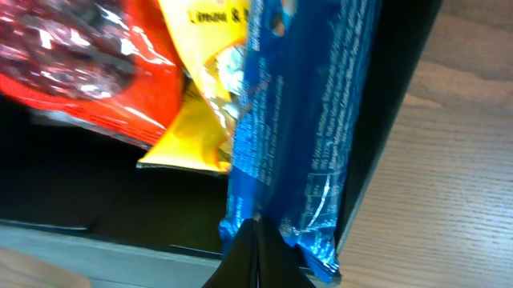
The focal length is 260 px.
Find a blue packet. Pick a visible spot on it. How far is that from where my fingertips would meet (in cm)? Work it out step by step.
Where the fingertips would meet: at (253, 238), depth ≈ 9.5 cm
Blue packet: at (310, 35), depth ≈ 7.6 cm
Forward = object depth − fingertip depth = 7.6 − 9.5 = -1.9 cm
Right of the fingertips ≈ 1.7 cm
Down from the fingertips ≈ -6.7 cm
Straight-line distance = √(forward² + right² + down²) = √((-1.9)² + 1.7² + (-6.7)²) = 7.2 cm
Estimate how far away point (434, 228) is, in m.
0.205
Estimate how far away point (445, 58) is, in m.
0.148
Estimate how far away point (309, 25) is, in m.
0.075
